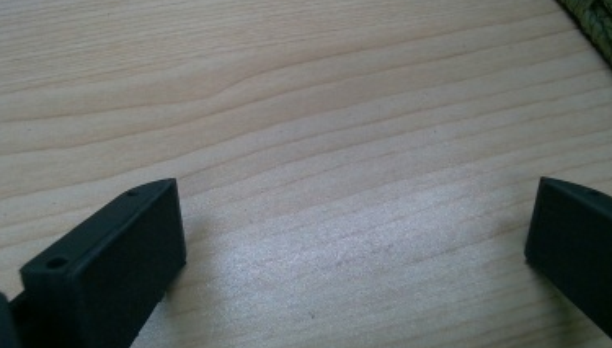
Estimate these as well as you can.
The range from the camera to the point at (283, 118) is 12 centimeters.
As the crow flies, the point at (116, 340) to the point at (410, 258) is 7 centimeters.
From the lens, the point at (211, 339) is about 9 centimeters away.
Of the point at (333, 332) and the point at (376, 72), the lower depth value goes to the point at (333, 332).
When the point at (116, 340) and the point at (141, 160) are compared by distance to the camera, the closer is the point at (116, 340).
